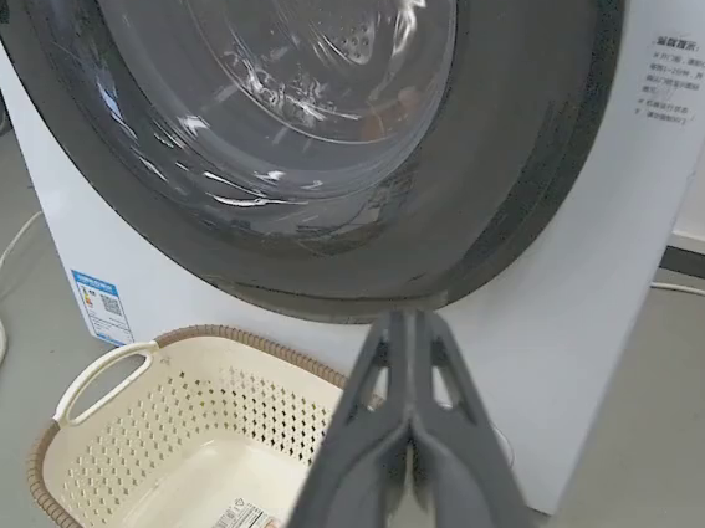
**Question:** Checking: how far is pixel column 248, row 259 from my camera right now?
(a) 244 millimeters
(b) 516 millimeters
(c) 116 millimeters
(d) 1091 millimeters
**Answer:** b

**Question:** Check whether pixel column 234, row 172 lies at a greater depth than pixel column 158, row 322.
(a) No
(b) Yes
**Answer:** a

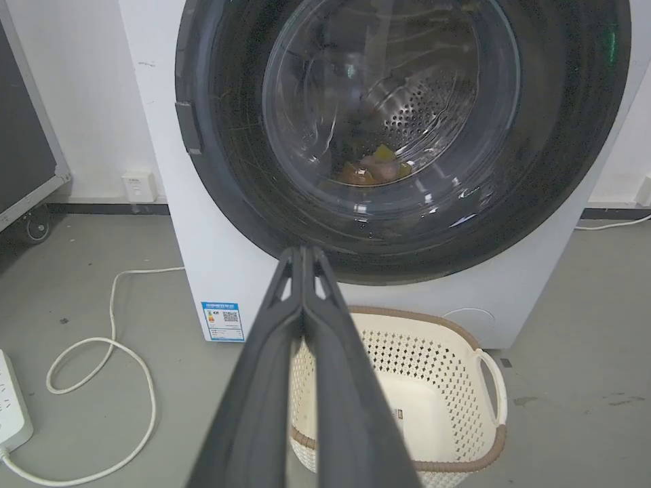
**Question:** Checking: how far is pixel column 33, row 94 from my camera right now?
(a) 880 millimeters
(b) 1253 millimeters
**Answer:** a

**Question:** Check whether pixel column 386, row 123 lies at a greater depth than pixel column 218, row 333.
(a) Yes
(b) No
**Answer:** b

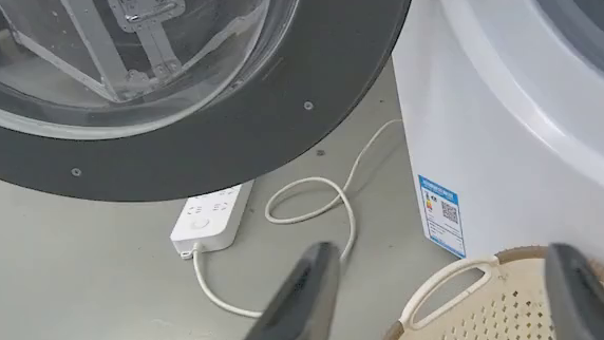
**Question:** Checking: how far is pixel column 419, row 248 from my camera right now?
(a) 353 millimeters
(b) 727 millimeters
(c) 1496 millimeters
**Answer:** b

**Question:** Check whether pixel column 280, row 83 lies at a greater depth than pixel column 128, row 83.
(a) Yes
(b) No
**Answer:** a

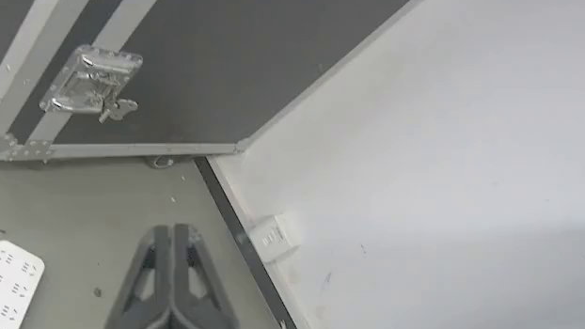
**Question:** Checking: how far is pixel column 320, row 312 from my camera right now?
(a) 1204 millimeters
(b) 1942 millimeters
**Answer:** a

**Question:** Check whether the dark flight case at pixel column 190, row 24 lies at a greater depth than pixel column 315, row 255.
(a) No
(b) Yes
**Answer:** a

